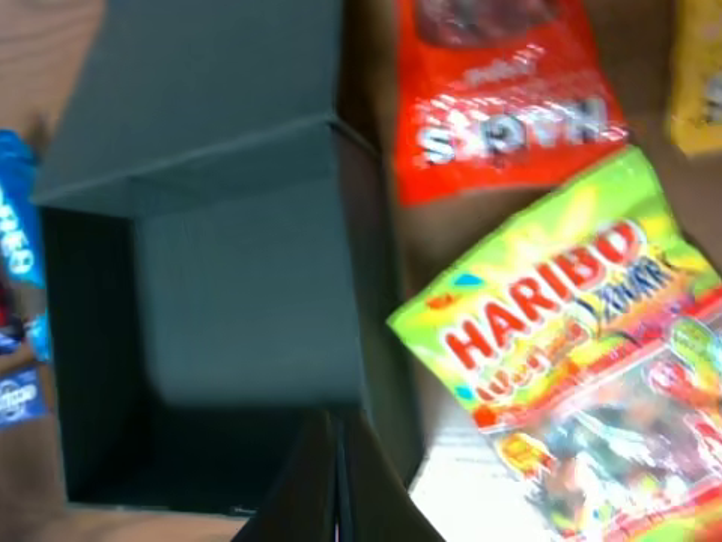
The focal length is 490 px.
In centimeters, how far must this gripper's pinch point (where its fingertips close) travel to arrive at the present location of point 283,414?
22.8

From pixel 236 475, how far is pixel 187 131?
8.20 inches

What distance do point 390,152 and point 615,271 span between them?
13.5 centimetres

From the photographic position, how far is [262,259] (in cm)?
31.5

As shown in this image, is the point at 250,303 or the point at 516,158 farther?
the point at 250,303

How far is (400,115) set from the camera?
283 millimetres

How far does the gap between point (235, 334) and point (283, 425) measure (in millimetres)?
67

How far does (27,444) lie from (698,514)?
1.517ft

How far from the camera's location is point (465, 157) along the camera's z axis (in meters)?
0.264

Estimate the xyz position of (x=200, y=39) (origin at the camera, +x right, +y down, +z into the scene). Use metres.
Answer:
(-0.098, -0.142, 0.291)

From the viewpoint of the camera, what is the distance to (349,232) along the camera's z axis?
22.5 centimetres

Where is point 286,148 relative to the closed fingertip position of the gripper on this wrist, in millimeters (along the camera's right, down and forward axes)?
(-31, -96, 150)

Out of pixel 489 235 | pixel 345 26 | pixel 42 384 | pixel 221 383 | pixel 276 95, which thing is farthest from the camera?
pixel 42 384

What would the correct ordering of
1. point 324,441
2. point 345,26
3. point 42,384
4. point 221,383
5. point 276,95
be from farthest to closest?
point 42,384 > point 221,383 > point 345,26 > point 276,95 > point 324,441

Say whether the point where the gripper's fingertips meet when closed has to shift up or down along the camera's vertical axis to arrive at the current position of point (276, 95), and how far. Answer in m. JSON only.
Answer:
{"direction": "up", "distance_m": 0.122}

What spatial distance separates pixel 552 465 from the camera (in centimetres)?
26.0

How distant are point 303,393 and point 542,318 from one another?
0.149 metres

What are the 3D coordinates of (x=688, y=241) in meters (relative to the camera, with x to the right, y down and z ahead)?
(0.157, -0.014, 0.244)

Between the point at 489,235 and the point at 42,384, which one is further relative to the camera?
the point at 42,384

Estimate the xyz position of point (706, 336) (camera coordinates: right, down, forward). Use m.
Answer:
(0.160, 0.030, 0.236)

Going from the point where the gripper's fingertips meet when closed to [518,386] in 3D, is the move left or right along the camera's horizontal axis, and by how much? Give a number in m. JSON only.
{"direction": "right", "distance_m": 0.087}

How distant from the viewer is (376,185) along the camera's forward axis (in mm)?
277

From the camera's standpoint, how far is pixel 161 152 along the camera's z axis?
250 millimetres

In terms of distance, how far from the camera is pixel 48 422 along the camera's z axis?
0.379m

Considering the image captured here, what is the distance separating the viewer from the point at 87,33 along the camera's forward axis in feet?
1.203

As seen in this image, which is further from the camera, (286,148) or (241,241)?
(241,241)

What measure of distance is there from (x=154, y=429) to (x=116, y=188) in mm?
177
